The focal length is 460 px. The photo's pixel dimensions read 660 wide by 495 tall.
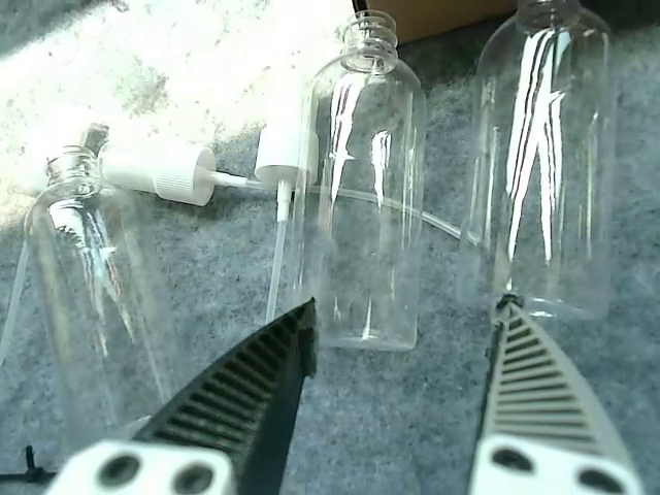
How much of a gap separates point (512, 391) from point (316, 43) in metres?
0.16

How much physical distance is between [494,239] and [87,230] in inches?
6.24

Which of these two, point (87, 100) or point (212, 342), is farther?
point (87, 100)

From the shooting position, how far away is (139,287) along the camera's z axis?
0.633ft

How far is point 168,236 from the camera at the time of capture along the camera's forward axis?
0.637 ft

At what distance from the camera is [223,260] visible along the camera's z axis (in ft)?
0.61

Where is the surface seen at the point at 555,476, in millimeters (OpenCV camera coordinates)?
(34, 34, 69)

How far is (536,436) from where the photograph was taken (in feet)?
0.27

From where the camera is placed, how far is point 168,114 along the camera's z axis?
0.20 metres

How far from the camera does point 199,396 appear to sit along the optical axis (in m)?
0.10

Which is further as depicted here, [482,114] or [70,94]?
[70,94]

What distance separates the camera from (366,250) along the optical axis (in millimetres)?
174

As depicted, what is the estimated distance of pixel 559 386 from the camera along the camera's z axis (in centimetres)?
9.3

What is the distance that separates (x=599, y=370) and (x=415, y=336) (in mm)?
59

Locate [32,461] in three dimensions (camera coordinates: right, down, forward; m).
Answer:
(-0.120, 0.087, 0.188)

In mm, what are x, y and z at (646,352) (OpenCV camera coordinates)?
(100, 33, 147)

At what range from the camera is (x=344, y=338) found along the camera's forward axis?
170mm

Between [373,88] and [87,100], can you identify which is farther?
[87,100]

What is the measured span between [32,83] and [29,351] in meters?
0.13

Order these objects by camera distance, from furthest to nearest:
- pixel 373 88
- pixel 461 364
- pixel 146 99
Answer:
pixel 146 99 > pixel 373 88 > pixel 461 364

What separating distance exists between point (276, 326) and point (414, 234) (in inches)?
2.82

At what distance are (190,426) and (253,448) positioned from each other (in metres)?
0.01

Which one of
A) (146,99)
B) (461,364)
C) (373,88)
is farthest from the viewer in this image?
(146,99)
